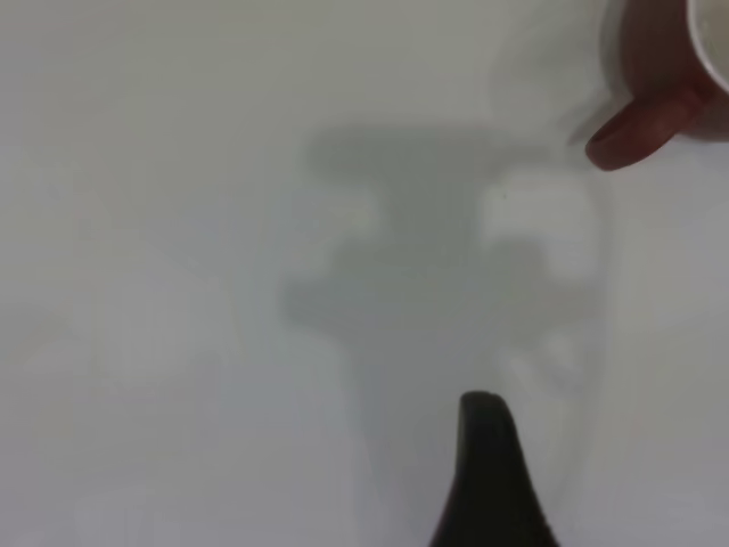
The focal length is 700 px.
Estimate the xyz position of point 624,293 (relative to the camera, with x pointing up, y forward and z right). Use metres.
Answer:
(-0.006, 0.370, 0.133)

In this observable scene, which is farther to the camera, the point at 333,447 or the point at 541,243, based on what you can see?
the point at 333,447

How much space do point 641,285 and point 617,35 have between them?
5.02 inches

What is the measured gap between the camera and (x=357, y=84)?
37.0 cm

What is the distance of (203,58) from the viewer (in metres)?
0.376

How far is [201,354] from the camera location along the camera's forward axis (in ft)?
1.303

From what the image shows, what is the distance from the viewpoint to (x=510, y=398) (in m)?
0.383

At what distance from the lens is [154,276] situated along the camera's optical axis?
39.4 cm

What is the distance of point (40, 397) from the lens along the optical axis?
410 millimetres

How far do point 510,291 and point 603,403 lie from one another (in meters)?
0.079

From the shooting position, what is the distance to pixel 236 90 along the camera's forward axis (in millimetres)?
376

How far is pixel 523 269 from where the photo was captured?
0.373 meters

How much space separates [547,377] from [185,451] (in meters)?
0.210

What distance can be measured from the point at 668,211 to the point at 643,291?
0.141ft

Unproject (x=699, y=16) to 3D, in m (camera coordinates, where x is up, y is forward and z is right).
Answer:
(0.132, 0.349, 0.162)

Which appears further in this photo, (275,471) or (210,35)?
(275,471)

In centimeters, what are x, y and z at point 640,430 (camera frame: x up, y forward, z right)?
(-8.0, 37.9, 14.4)

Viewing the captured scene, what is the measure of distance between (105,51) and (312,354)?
0.199m

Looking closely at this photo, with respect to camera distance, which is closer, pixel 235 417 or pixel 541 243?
pixel 541 243

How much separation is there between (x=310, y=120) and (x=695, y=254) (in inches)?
8.39

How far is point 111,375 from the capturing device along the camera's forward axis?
404 millimetres
